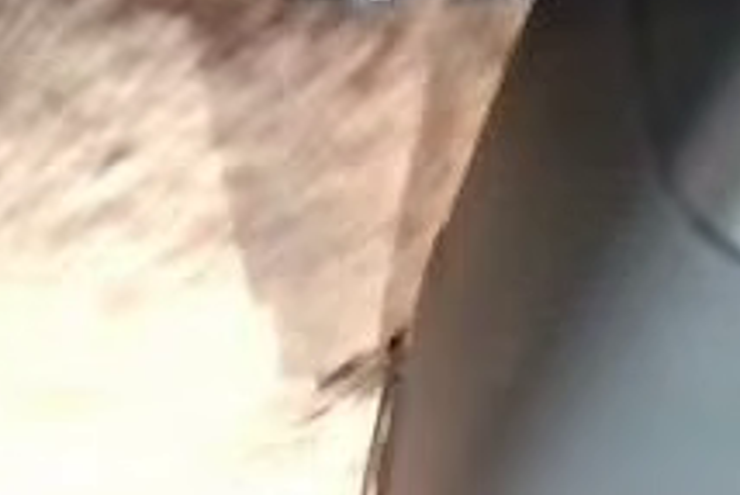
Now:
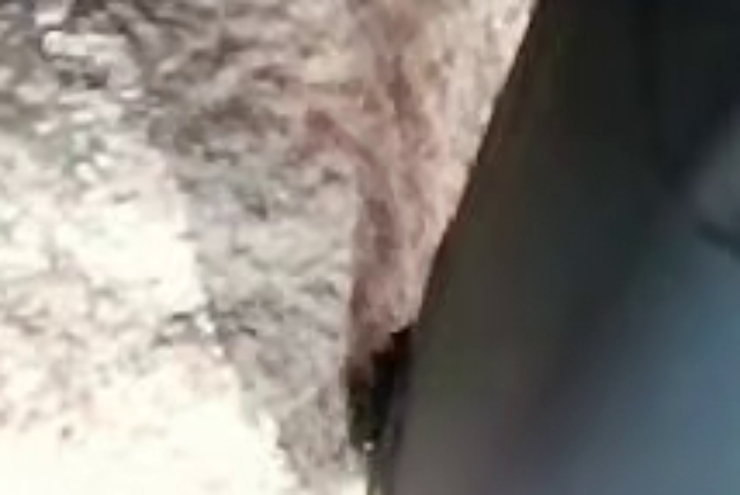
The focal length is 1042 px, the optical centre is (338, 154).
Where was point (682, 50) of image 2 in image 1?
on the gripper
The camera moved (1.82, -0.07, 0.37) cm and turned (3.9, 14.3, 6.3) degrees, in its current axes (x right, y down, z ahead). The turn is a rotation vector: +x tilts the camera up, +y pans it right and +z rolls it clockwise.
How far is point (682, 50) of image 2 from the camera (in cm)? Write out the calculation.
Same point in image 1: it moves with the camera, so can't triangulate
Depth: about 6.1 cm
